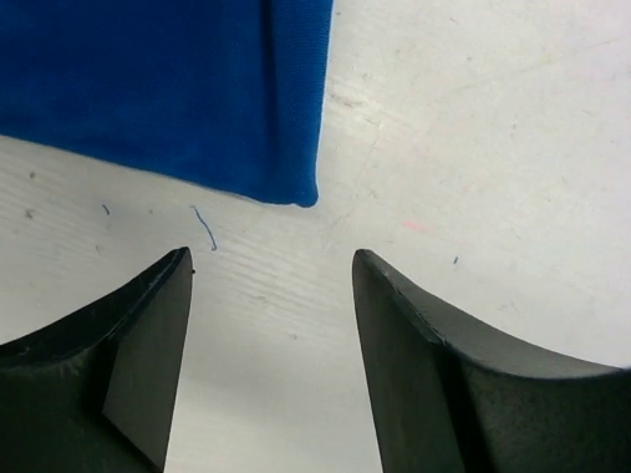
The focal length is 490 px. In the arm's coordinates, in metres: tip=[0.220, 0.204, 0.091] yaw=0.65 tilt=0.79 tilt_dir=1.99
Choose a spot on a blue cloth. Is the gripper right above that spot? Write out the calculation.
Blue cloth: pixel (146, 32)
Where the gripper would land: (233, 222)
Gap right in the picture ≈ -0.037 m
Gap up in the picture ≈ 0.082 m
Picture right, in the arm's axes = (cos(yaw), sin(yaw)) = (cos(0.65), sin(0.65)) = (0.796, 0.605)
Picture up, in the arm's axes = (-sin(yaw), cos(yaw)) = (-0.605, 0.796)
Move = gap right · picture right + gap up · picture up = -0.037 · (0.796, 0.605) + 0.082 · (-0.605, 0.796) = (-0.079, 0.043) m
Goal = tip + move = (0.220, 0.204) + (-0.079, 0.043) = (0.141, 0.247) m
Length of the move = √((-0.079)² + 0.043²) = 0.090 m
Lined up (within 0.02 m)? 0.090 ≥ 0.02, so no
